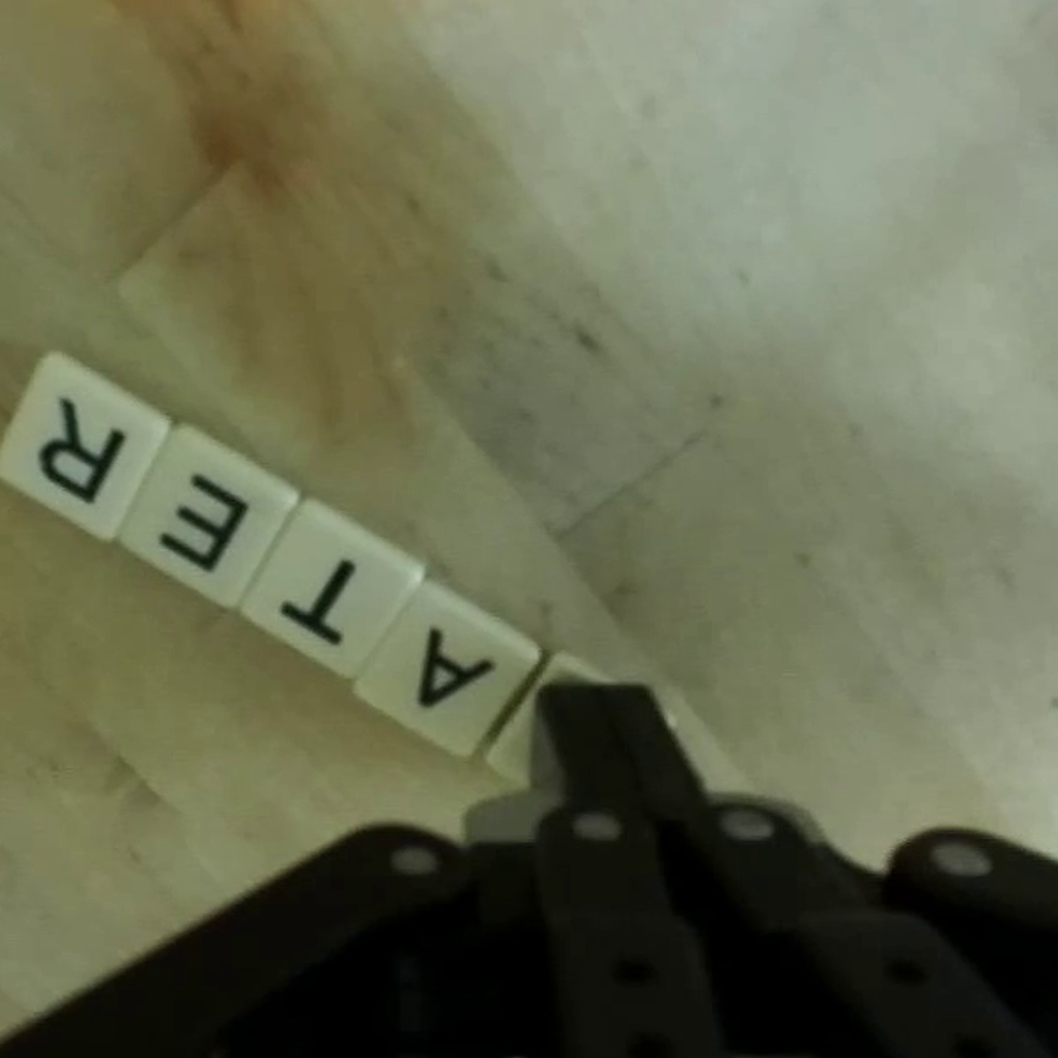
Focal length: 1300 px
the depth at the tile @ (x=82, y=444)? Measure in mm.

About 168 millimetres.

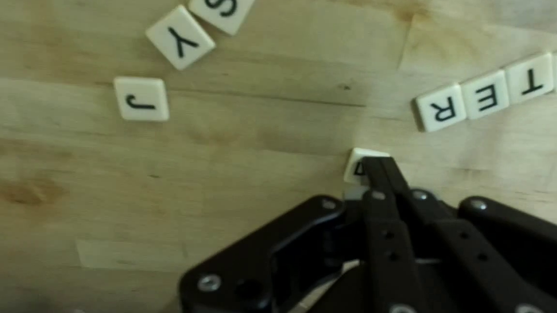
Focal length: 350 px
the depth at the tile @ (x=177, y=35)? Measure in mm.

About 135 millimetres.

